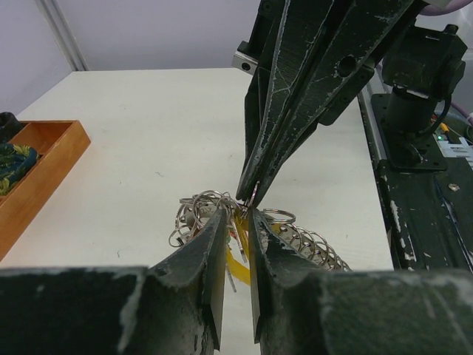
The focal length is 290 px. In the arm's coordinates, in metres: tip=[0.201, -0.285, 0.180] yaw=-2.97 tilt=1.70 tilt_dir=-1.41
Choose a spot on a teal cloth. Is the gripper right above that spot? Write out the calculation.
Teal cloth: pixel (17, 158)
Going straight down, the gripper lands at: (263, 331)
Gap right in the picture ≈ -0.331 m
Gap up in the picture ≈ 0.220 m
Picture right, in the arm's axes = (cos(yaw), sin(yaw)) = (cos(-2.97), sin(-2.97)) = (-0.985, -0.171)
Picture up, in the arm's axes = (-sin(yaw), cos(yaw)) = (0.171, -0.985)
Move = gap right × picture right + gap up × picture up = -0.331 × (-0.985, -0.171) + 0.220 × (0.171, -0.985) = (0.364, -0.160) m
Goal = tip + move = (0.201, -0.285) + (0.364, -0.160) = (0.565, -0.445) m
Length of the move = √(0.364² + (-0.160)²) = 0.398 m
Lined up (within 0.02 m)? 0.398 ≥ 0.02, so no
